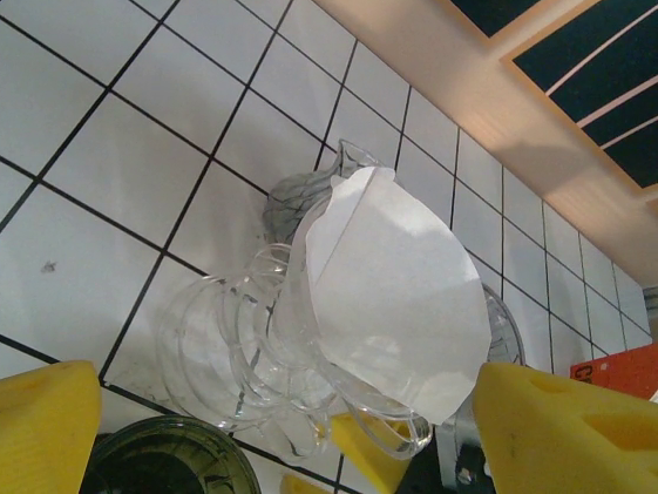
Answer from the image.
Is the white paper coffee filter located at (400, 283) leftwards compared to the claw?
no
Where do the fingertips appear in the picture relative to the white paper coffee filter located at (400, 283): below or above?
below
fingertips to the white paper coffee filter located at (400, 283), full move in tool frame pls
5.9 cm to the right / 6.3 cm down / 12.7 cm forward
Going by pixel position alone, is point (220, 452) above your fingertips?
no
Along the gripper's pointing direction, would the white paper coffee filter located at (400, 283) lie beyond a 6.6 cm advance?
yes
